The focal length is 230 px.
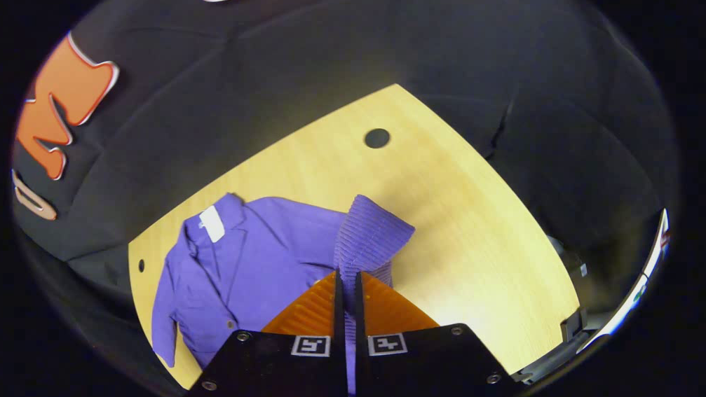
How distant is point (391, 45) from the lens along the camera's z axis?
373 millimetres

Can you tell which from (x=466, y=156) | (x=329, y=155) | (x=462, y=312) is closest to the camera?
(x=462, y=312)

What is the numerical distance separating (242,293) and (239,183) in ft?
0.97

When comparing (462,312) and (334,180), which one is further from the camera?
(334,180)

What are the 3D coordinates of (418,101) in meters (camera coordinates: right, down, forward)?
(0.151, -0.245, 0.452)

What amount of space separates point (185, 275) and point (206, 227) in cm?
16.1

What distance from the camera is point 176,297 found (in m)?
0.40

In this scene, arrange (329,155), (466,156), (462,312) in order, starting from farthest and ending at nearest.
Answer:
(329,155) > (466,156) > (462,312)

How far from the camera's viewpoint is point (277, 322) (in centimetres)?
8.5

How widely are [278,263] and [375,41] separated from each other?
533mm

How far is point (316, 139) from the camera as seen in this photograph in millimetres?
477

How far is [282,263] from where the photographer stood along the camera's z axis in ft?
1.28

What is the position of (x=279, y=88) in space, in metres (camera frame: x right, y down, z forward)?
(-0.143, -0.244, 0.376)

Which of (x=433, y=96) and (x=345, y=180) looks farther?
(x=433, y=96)

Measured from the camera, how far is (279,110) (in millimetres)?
429

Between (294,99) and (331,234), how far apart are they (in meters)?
0.32

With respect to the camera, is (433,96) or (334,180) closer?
(334,180)

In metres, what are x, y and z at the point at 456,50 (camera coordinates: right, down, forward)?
(0.266, -0.408, 0.402)

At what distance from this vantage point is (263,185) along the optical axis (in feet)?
1.55

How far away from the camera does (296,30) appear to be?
268 millimetres

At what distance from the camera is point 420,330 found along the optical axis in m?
0.07

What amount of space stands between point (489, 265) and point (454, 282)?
6.2 centimetres

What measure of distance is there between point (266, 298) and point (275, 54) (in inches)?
19.66
